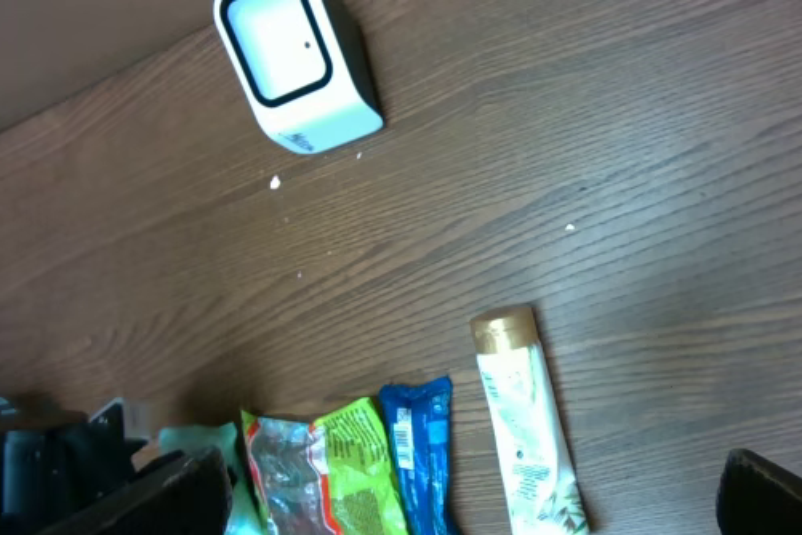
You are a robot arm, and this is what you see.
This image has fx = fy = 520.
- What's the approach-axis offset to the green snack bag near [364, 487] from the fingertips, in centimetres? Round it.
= 26
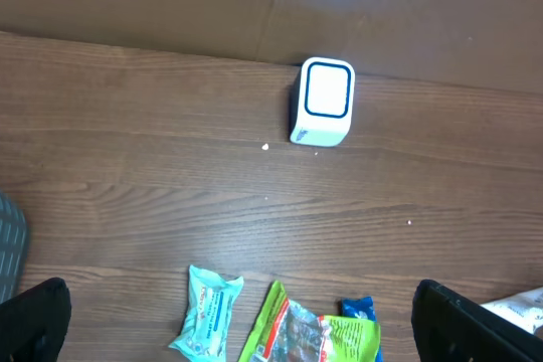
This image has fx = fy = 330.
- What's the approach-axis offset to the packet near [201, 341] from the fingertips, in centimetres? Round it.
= 22
